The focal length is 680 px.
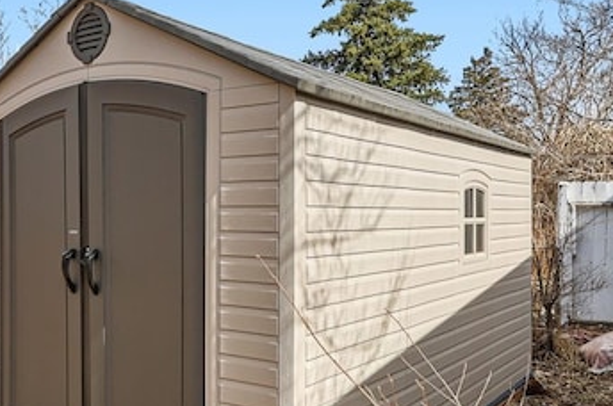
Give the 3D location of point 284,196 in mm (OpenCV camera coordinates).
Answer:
(-97, -26, 2814)

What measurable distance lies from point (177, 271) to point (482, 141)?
261 cm

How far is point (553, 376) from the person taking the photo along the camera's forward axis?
6.83 metres

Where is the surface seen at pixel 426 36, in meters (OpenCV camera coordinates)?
(3.47, -4.91, 20.75)

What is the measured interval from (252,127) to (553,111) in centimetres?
1221

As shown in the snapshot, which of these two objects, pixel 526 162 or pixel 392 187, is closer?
pixel 392 187

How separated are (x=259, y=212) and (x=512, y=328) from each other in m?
3.53

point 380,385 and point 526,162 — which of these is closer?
point 380,385

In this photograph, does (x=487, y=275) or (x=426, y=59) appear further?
(x=426, y=59)

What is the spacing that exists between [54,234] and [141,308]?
74cm

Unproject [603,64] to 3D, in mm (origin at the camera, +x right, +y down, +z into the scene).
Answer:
(5455, -2572, 13554)

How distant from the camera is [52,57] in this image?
3570mm

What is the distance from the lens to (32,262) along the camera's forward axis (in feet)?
11.9

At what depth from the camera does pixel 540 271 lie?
8.12 metres

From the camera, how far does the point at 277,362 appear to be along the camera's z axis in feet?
9.22

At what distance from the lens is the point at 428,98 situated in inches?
828

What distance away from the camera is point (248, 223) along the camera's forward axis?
9.51 feet

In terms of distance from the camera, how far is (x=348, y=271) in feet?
10.5

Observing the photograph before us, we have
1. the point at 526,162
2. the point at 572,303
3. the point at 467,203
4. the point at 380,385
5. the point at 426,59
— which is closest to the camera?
the point at 380,385

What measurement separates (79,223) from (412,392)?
6.73 feet

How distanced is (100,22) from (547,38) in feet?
42.2

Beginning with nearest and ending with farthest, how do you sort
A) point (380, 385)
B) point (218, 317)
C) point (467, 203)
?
point (218, 317), point (380, 385), point (467, 203)

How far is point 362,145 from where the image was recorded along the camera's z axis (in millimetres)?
3361
